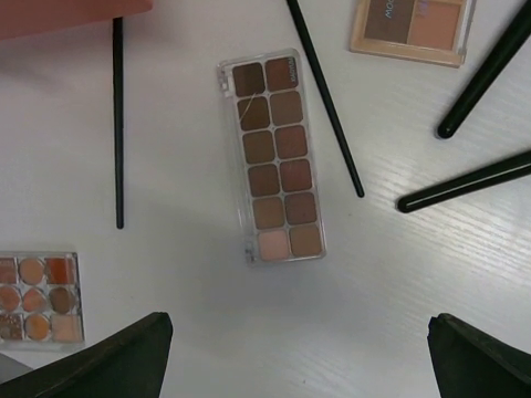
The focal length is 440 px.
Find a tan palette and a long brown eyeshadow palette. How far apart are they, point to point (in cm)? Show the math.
Tan palette: at (415, 20), depth: about 25.5 cm
Long brown eyeshadow palette: at (272, 158), depth: about 27.6 cm
Difference across the image: about 11.6 cm
Depth difference = 27.6 - 25.5 = 2.1 cm
Distance = sqrt(difference across the image^2 + depth difference^2) = sqrt(11.6^2 + 2.1^2) = 11.8 cm
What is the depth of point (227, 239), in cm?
29.0
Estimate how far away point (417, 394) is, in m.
0.29
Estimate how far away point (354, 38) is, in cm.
26.1
